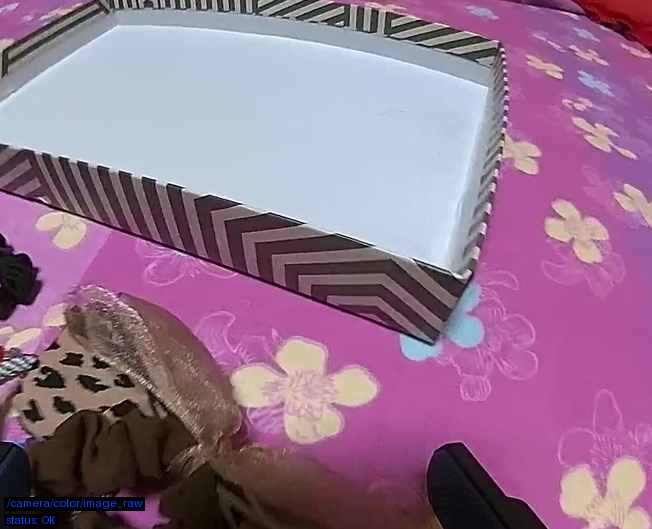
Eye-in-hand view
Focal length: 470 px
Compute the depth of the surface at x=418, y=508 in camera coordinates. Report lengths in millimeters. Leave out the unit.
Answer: 126
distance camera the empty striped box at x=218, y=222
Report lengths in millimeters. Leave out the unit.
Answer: 157
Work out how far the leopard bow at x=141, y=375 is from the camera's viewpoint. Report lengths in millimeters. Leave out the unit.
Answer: 112
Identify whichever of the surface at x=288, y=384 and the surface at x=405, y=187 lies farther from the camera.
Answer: surface at x=405, y=187
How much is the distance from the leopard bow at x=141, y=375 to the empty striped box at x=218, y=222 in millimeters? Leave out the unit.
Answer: 63
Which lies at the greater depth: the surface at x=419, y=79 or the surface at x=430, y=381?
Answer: surface at x=419, y=79
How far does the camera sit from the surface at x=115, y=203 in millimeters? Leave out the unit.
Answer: 172
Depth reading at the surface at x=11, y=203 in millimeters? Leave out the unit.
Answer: 201
